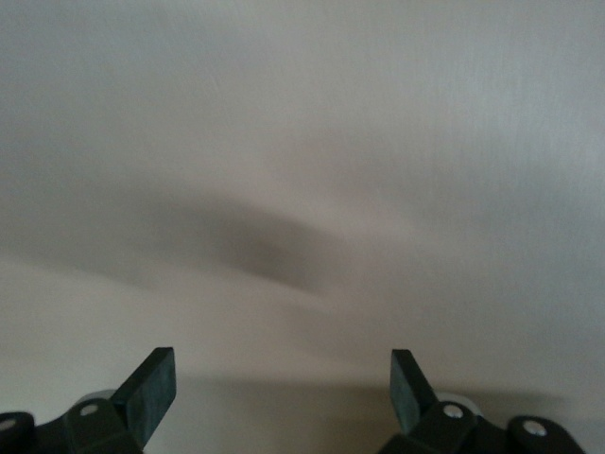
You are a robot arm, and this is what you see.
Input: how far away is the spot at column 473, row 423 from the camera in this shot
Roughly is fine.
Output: 10 cm
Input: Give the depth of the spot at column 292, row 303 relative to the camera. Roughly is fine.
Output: 21 cm
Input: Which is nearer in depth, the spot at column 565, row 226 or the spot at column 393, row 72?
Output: The spot at column 393, row 72
